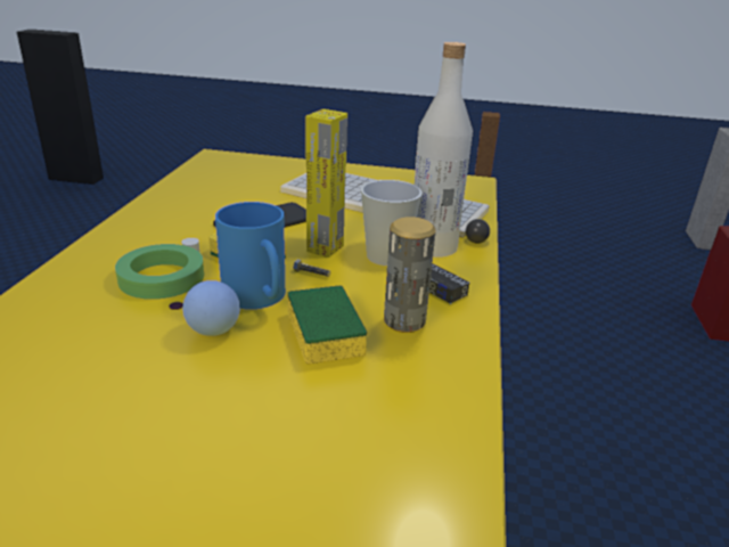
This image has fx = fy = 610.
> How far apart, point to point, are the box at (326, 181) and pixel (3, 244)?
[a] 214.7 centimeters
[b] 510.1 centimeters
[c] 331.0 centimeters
a
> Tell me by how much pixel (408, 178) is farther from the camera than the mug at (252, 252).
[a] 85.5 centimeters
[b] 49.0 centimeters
b
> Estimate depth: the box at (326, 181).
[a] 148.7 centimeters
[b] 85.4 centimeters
b
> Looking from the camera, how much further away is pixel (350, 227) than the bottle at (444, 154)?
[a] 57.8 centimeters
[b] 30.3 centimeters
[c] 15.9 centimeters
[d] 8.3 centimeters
c
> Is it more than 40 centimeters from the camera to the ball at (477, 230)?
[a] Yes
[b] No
a
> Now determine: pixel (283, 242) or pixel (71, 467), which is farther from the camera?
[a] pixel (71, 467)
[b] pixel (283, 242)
b
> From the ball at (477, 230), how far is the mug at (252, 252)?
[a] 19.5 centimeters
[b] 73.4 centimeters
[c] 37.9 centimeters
c
